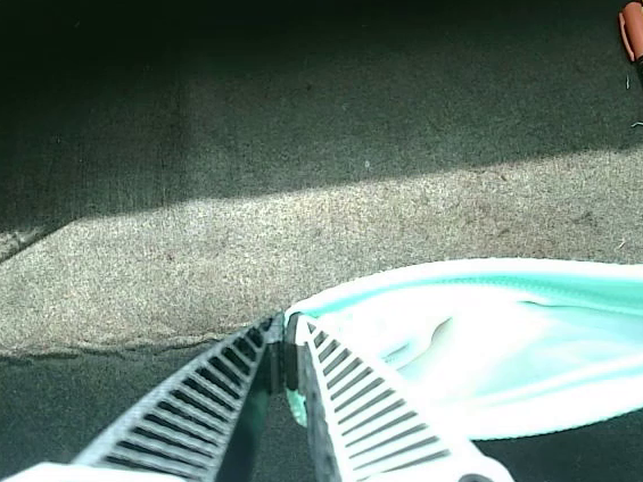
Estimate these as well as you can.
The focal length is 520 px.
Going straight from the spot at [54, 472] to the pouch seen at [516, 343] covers 5.8in.
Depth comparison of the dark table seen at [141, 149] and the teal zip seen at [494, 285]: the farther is the dark table.
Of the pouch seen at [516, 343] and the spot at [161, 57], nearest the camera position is the pouch seen at [516, 343].
